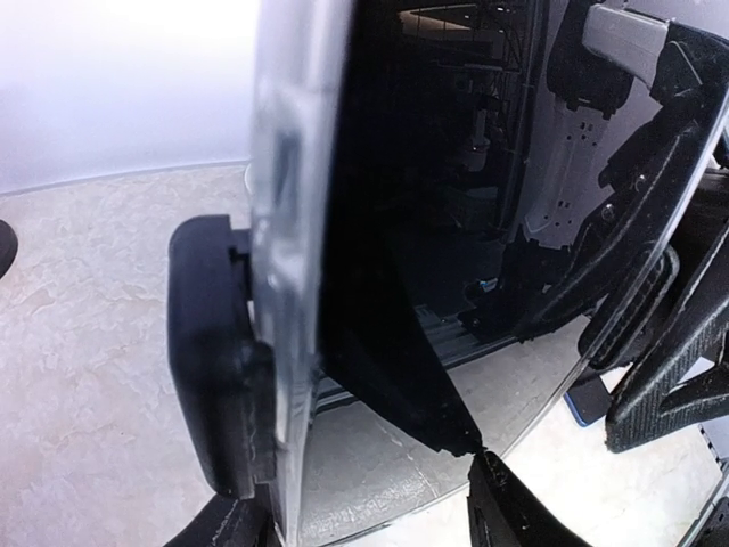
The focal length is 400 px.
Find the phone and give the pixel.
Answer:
(456,228)

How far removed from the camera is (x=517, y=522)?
2.43 inches

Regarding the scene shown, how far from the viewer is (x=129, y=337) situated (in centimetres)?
33.3

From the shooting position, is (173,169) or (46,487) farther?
(173,169)

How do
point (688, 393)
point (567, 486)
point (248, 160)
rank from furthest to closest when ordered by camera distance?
point (248, 160) → point (567, 486) → point (688, 393)

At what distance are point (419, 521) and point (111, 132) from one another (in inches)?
22.60

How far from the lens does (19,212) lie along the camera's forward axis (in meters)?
0.381

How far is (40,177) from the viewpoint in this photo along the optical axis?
43.0 centimetres

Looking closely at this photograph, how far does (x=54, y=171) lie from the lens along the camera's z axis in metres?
0.437

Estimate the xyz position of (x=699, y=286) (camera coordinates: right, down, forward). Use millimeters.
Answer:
(77, 3, 71)

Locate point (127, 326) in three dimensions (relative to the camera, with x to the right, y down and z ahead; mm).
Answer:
(-230, 51, 340)

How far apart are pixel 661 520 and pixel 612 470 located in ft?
0.352

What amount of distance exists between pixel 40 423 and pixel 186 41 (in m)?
0.442

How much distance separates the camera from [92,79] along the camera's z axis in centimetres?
37.5

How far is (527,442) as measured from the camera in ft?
1.201

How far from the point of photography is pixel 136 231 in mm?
415

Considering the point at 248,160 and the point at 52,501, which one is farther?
the point at 248,160

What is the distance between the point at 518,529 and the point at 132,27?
1.761ft
